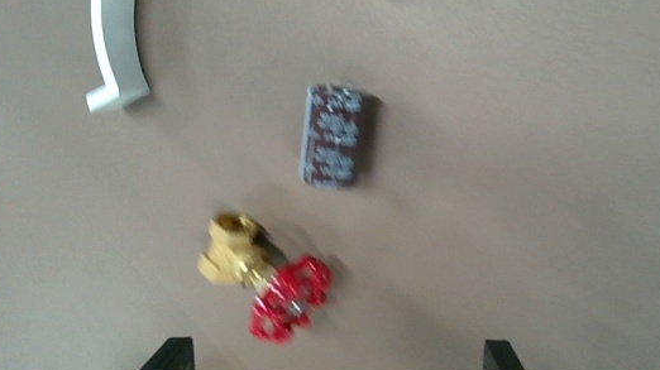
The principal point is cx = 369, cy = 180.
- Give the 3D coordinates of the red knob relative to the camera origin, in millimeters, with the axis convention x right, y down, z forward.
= (-39, 59, 243)
